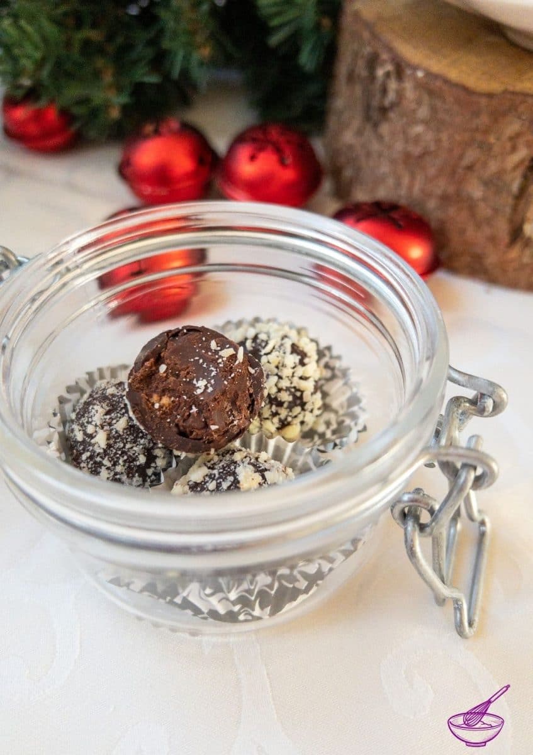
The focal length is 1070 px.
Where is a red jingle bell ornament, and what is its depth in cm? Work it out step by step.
Location: (158, 290)
Opposite edges: (145, 321), (163, 222)
Apparent size = √((163 − 145)² + (321 − 222)²) = 101 px
True size ≈ 2.4 cm
Distance from the camera = focal length × true size / apparent size = 1070 × 2.4 / 101 = 25.4 cm
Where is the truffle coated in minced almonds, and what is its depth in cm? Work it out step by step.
Location: (233, 472)
Opposite edges: (175, 483), (290, 468)
Apparent size = √((290 − 175)² + (483 − 468)²) = 116 px
True size ≈ 2.3 cm
Distance from the camera = focal length × true size / apparent size = 1070 × 2.3 / 116 = 21.2 cm
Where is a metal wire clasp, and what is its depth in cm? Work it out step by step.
Location: (459, 491)
Opposite edges: (461, 637), (465, 374)
Apparent size = √((465 − 461)² + (637 − 374)²) = 263 px
True size ≈ 5.3 cm
Distance from the camera = focal length × true size / apparent size = 1070 × 5.3 / 263 = 21.6 cm
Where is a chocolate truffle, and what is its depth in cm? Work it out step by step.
Location: (195, 389)
Opposite edges: (128, 381), (263, 397)
Apparent size = √((263 − 128)² + (397 − 381)²) = 136 px
True size ≈ 2.7 cm
Distance from the camera = focal length × true size / apparent size = 1070 × 2.7 / 136 = 21.2 cm
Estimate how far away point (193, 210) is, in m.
0.24
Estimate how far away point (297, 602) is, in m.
0.23
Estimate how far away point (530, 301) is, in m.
0.32
